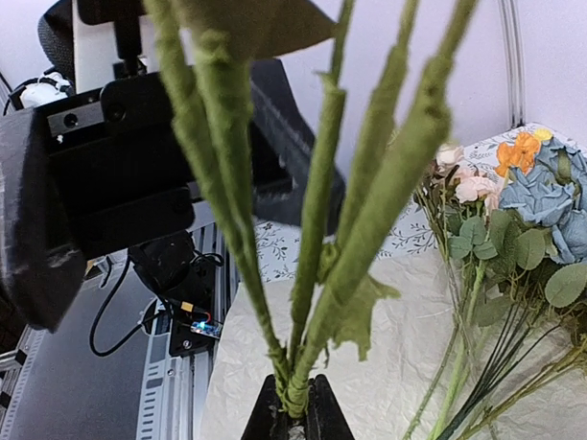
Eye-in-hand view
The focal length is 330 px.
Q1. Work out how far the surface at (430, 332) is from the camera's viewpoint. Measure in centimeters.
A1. 32.7 cm

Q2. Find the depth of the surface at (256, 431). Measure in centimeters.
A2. 6.3 cm

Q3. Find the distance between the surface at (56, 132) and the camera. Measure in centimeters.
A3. 9.9 cm

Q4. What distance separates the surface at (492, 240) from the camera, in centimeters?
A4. 27.8 cm

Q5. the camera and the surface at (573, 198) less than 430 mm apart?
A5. yes

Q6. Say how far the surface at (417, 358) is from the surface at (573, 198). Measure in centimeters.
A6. 23.2 cm

